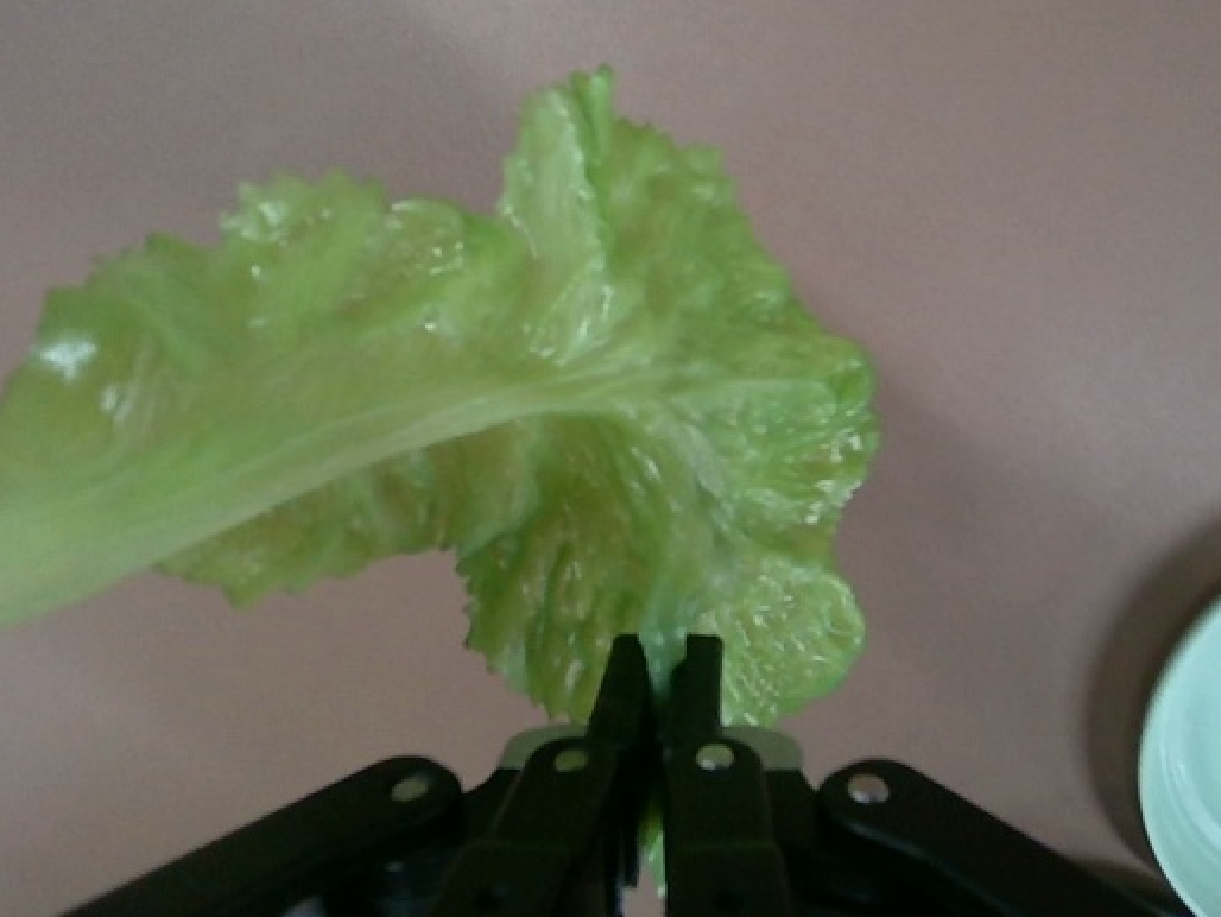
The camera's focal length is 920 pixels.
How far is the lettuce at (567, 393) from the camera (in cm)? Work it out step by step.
Real span ≈ 13.3 cm
Endpoints: (26, 360), (872, 412)
Apparent span = √((872 − 26)² + (412 − 360)²) = 848 px
Distance from the camera = focal length × real span ÷ apparent span = 920 × 13.3 ÷ 848 = 14.4 cm
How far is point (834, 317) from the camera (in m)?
0.35
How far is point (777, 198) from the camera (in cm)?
34.8
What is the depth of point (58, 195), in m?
0.35
